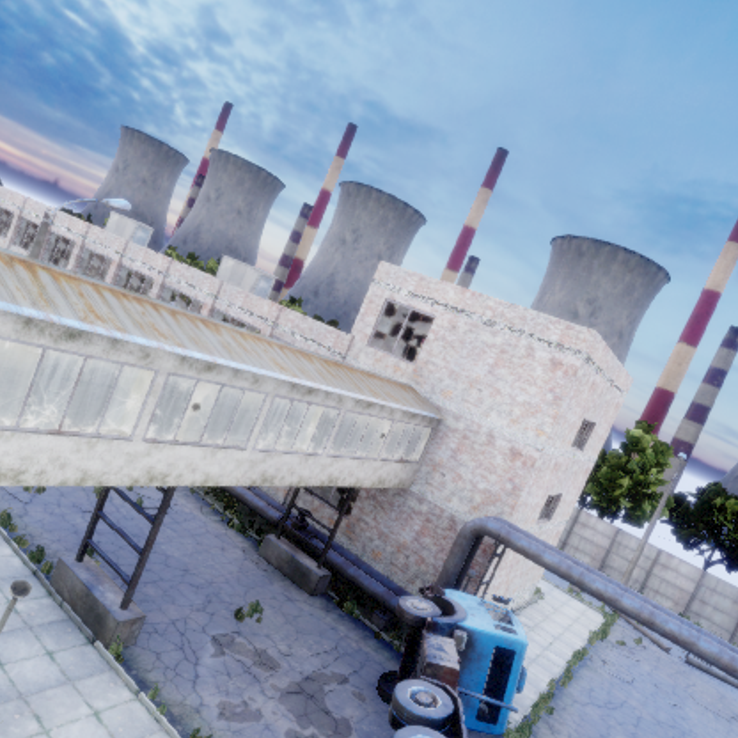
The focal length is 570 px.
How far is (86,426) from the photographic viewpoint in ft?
43.8

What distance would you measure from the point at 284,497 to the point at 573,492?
546 inches

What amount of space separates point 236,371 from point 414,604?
8473mm

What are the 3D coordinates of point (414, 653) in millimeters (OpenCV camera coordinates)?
(1280, 8015, 15557)

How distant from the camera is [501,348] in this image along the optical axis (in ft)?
69.7

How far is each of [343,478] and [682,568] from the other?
31572 mm

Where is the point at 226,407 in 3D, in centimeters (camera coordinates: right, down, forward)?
(-446, 123, 1777)

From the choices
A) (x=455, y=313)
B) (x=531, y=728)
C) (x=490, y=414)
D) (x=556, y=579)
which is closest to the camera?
(x=531, y=728)

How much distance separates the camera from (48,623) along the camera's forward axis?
13288 millimetres

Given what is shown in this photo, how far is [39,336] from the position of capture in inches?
360

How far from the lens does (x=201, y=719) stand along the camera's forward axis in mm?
12255

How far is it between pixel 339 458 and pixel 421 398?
579 centimetres

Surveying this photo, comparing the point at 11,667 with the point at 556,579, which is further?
the point at 556,579

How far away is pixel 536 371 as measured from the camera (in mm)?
20398

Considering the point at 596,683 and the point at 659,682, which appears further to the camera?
the point at 659,682

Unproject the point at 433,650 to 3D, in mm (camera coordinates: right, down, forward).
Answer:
(1546, 6697, 13163)

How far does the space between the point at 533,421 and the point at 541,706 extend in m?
9.53

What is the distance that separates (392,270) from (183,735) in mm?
18109

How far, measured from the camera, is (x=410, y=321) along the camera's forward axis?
27957mm

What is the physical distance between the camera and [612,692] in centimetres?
2212

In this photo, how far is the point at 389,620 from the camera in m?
19.4

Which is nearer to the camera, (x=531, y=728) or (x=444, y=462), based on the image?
(x=531, y=728)

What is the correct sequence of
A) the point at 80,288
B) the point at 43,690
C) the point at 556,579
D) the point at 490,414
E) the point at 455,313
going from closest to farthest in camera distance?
the point at 80,288 < the point at 43,690 < the point at 490,414 < the point at 455,313 < the point at 556,579
